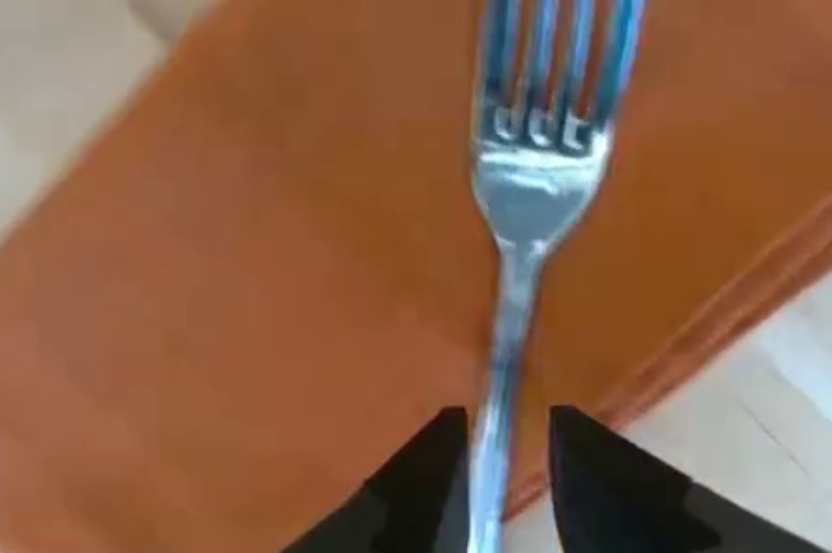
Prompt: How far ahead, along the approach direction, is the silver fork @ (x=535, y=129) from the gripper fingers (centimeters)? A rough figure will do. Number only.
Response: 4

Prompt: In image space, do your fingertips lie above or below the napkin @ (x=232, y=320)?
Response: Below.

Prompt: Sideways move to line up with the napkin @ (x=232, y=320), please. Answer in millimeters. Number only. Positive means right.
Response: -61

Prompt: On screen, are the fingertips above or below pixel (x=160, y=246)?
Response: Below.

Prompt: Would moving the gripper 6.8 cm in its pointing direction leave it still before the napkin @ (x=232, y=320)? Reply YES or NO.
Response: NO.

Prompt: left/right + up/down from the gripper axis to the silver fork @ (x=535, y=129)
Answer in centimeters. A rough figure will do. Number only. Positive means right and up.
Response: (1, 5)

